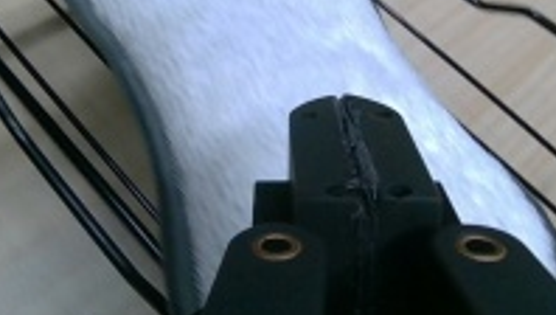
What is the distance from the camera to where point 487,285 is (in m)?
0.07

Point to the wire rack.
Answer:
(548, 37)

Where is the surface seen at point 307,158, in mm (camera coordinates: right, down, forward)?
(4, 0, 89)

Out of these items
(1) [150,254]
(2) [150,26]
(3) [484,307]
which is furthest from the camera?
(1) [150,254]

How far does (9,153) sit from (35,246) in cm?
3.3

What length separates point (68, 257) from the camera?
181 millimetres

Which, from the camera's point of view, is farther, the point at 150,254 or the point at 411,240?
the point at 150,254

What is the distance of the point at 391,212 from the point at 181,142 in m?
0.07

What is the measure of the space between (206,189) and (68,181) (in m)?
0.08

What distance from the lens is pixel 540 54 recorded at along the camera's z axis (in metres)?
0.26

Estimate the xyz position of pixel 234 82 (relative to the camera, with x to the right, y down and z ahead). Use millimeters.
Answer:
(-11, -18, 149)

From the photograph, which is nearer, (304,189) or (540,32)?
(304,189)

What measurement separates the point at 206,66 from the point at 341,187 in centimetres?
8.0

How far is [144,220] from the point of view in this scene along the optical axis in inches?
7.49

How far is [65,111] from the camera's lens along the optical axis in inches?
7.94

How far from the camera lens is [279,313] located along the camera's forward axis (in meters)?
0.06

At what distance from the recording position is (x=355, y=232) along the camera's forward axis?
0.259 feet

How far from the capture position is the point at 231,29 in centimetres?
15.8
